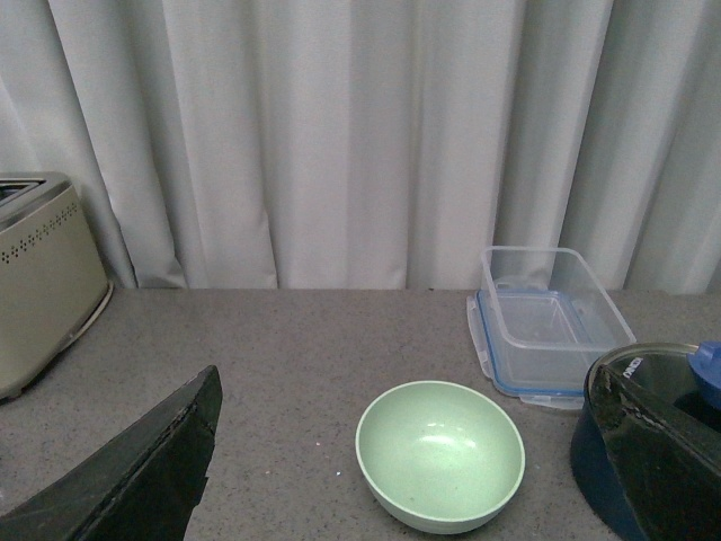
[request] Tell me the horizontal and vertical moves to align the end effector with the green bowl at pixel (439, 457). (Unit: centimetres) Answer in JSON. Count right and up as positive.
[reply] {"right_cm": 6, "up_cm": -28}
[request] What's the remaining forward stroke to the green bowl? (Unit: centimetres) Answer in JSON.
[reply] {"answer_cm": 20}
